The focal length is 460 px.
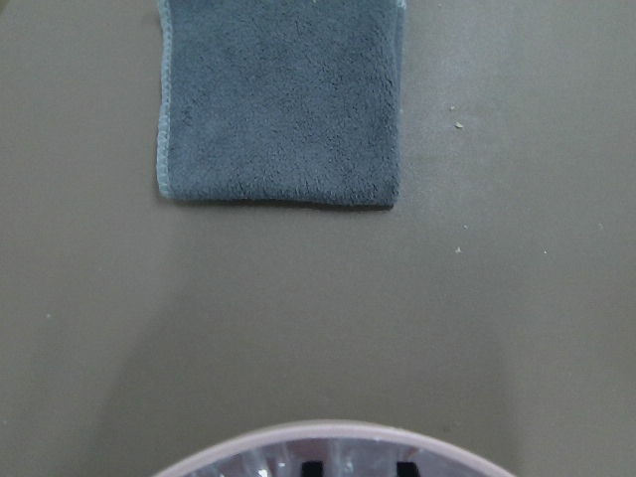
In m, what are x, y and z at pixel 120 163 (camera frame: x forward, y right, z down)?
(0.242, -0.104, -0.039)

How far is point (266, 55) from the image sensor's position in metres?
0.24

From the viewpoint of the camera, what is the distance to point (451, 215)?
0.25 m

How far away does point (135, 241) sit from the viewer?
237 millimetres

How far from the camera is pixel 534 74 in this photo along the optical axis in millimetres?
259

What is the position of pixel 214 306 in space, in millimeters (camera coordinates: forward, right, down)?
(234, -53, 35)

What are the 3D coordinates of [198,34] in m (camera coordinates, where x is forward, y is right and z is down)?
(0.244, -0.064, -0.108)

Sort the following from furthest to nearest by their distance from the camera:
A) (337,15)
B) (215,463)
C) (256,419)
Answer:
(337,15) > (256,419) > (215,463)

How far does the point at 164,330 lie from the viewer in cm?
23.1

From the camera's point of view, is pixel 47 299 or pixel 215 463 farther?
pixel 47 299

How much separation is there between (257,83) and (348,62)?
0.161 feet

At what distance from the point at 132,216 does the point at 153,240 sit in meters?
0.02

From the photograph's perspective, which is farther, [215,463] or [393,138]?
[393,138]

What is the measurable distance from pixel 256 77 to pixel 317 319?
0.428 feet

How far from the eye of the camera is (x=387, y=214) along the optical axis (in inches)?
9.62

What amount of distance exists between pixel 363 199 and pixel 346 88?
0.06 m

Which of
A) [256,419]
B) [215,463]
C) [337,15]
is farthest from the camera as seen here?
[337,15]

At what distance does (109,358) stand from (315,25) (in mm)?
203

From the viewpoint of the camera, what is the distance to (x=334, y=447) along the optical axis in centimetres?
17.2

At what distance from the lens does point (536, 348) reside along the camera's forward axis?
0.24 meters

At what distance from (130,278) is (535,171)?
0.728ft

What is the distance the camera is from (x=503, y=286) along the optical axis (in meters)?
0.24

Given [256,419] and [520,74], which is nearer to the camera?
[256,419]
